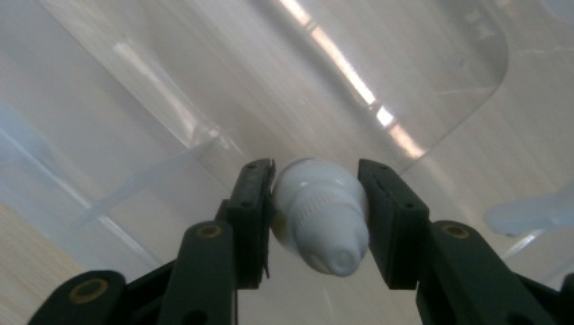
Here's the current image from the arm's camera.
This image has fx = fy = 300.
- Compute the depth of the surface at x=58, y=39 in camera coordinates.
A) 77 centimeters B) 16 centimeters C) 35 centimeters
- B)
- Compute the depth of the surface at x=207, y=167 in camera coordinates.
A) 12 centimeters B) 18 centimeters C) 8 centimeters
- B)
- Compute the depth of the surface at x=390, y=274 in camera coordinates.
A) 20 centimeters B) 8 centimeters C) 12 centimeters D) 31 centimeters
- B)
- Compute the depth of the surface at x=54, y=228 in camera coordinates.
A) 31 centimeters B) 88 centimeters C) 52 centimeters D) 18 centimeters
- D)
